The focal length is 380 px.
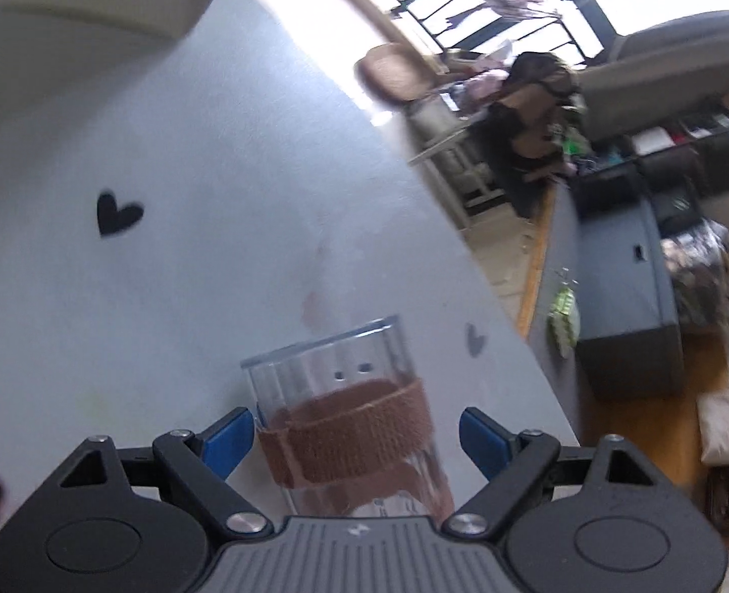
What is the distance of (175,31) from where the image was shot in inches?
6.78

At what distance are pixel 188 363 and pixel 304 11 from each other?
198.0 centimetres

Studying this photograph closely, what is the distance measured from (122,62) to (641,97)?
212.4cm

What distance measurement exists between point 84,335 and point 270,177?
13.0 centimetres

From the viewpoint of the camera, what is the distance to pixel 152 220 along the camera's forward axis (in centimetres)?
15.2

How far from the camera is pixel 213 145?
18.1 cm

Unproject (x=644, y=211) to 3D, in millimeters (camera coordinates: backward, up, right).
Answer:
(-1138, 351, 1083)

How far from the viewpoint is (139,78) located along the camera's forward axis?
0.16 m

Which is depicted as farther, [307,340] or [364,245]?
[364,245]

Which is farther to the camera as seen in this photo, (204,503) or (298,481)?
(298,481)

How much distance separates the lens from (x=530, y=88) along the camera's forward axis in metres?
0.94

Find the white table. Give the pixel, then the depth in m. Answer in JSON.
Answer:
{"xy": [155, 286], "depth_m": 0.148}

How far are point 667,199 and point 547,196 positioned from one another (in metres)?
0.52

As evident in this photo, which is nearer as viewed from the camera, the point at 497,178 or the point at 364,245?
the point at 364,245

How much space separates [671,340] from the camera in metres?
0.80

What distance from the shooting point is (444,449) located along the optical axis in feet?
0.81

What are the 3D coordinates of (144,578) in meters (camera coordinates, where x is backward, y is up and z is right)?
(-0.038, -0.043, -0.034)

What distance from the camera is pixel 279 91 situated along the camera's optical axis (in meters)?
0.22
